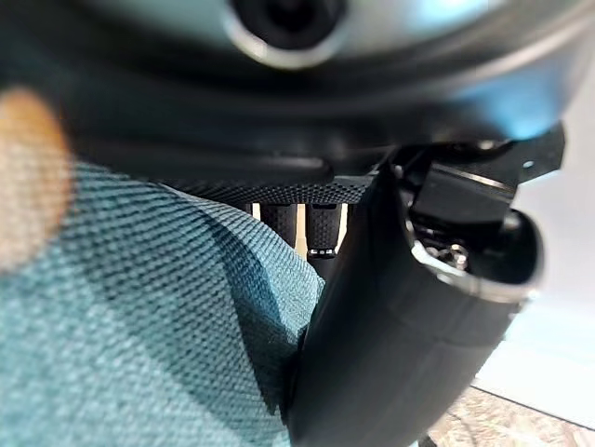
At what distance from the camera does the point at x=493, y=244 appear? 65 mm
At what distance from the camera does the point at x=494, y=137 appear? 61 mm
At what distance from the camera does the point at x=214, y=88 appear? 51 mm
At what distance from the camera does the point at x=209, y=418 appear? 71 mm
